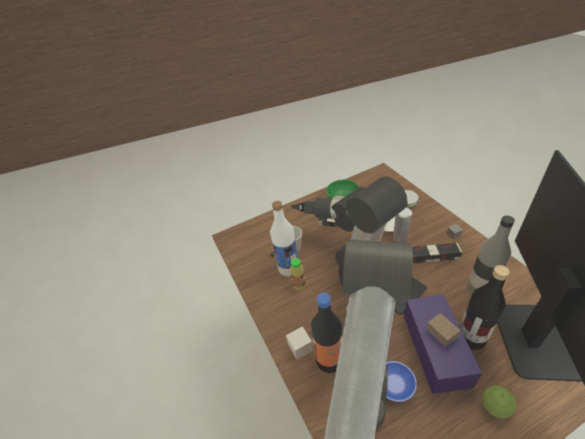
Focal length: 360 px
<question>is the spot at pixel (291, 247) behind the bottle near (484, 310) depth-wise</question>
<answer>yep</answer>
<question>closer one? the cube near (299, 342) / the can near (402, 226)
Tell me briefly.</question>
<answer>Closer: the cube</answer>
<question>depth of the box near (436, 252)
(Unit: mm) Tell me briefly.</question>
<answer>That's 1199mm.</answer>
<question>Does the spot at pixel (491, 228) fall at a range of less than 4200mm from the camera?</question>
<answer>yep</answer>
